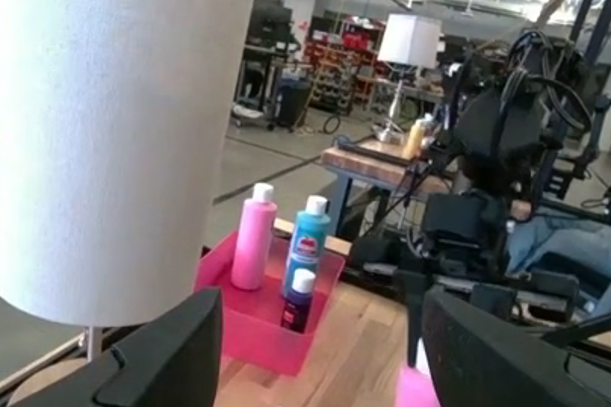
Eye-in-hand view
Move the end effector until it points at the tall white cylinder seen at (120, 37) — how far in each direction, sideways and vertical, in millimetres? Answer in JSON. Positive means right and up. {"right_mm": -98, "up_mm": 66}
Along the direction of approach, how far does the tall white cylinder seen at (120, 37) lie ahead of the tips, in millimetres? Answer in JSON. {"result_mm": 189}
